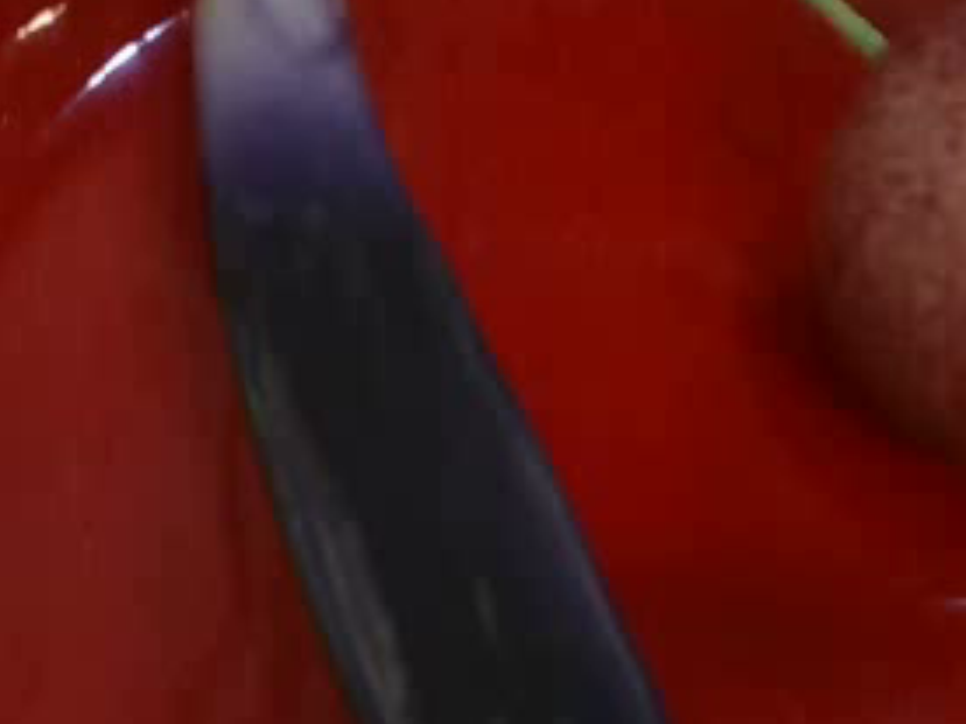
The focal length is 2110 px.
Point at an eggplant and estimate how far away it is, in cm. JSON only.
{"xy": [481, 652], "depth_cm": 26.3}
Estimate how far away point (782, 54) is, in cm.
32.8
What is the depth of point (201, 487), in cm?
31.6
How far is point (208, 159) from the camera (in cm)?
30.3
